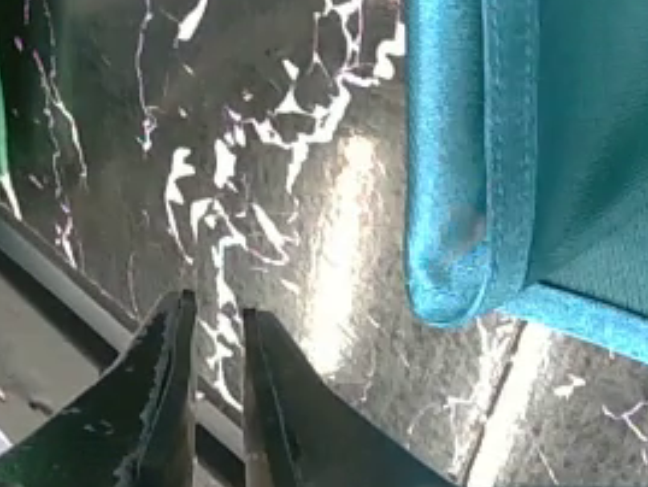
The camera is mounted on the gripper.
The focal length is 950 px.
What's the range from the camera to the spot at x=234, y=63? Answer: It's roughly 220 millimeters from the lens.
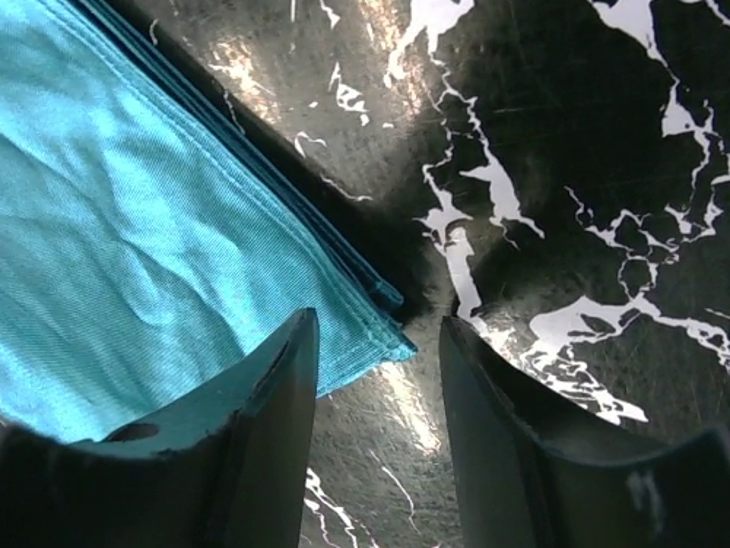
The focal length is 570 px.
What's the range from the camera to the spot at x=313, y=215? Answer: It's roughly 146 millimeters from the lens.
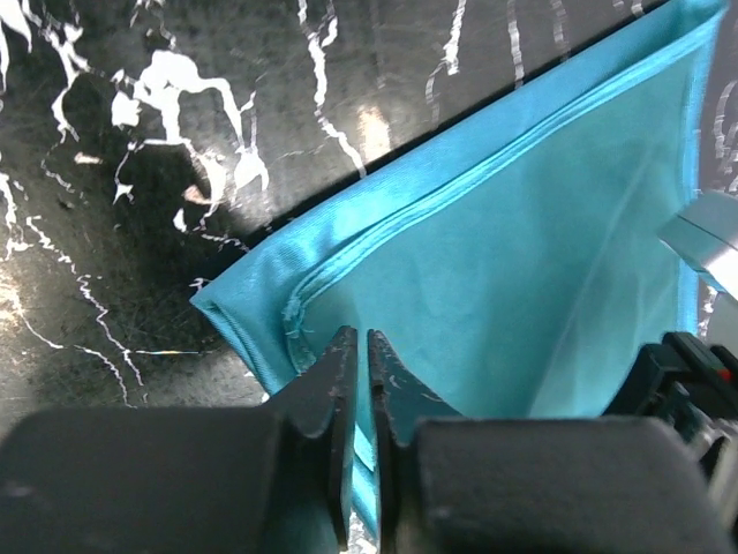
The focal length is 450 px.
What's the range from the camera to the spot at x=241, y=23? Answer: It's roughly 118 millimeters from the lens.
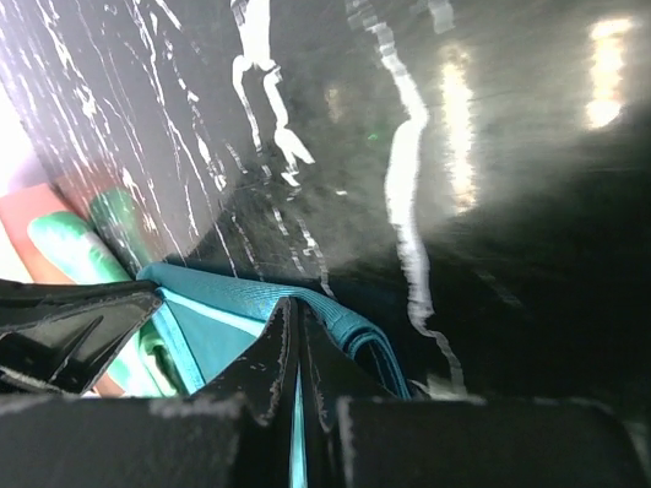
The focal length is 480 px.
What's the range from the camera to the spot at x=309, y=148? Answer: It's roughly 111 millimeters from the lens.
